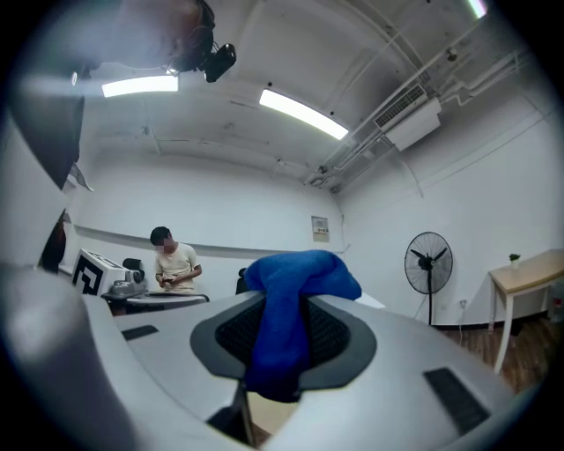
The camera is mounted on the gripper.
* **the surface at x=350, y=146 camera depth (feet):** 6.9
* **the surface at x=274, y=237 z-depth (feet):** 7.6
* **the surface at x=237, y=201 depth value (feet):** 7.3
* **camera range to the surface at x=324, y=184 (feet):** 10.1
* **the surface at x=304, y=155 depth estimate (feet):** 8.2
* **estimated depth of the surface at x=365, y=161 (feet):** 7.9
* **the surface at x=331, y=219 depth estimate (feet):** 9.7
